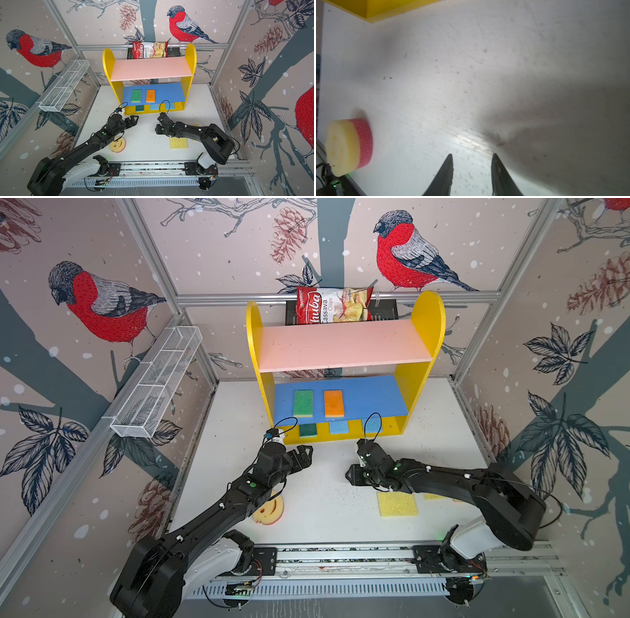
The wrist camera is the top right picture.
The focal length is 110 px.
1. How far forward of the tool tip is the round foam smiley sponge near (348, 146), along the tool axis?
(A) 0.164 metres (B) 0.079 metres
B
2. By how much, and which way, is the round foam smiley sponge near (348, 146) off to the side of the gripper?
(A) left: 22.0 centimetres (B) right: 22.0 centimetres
A
